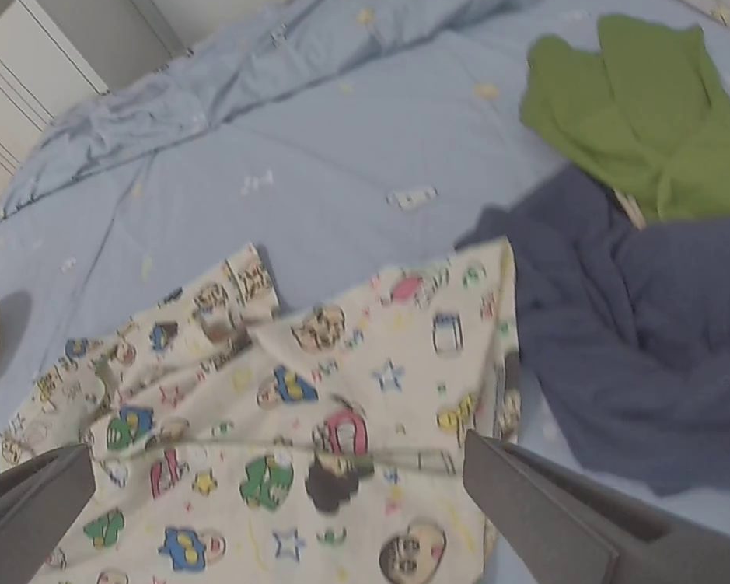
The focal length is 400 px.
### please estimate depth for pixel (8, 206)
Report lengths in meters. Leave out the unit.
0.911

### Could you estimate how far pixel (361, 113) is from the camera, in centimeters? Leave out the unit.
54.1

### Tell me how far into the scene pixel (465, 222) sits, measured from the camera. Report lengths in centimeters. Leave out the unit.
39.0

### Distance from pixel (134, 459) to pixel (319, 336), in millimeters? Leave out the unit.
204

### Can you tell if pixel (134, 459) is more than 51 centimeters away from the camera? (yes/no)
No.

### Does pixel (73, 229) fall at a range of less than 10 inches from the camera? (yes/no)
No.

